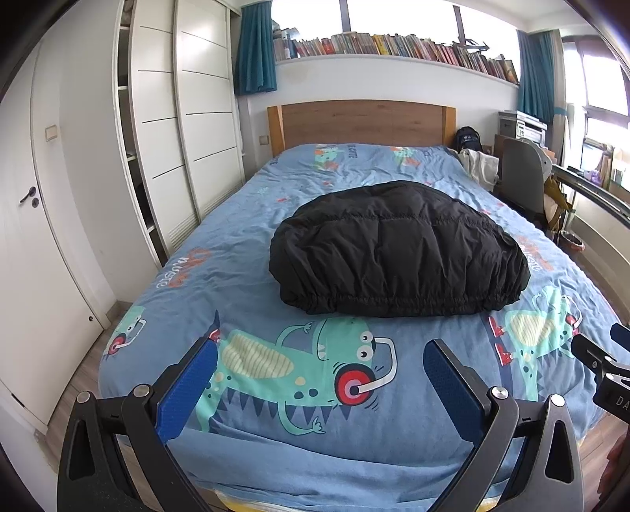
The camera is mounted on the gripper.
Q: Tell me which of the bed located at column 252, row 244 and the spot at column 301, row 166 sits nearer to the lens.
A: the bed located at column 252, row 244
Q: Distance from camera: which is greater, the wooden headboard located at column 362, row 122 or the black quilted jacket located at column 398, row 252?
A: the wooden headboard
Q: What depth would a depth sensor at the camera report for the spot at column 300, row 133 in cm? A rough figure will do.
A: 173 centimeters
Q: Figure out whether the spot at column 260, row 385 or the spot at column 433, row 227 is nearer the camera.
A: the spot at column 260, row 385
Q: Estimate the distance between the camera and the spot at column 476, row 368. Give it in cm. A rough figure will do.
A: 30 centimeters
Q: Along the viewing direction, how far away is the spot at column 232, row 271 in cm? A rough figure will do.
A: 59 centimeters
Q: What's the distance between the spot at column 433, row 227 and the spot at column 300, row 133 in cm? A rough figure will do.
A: 170 centimeters
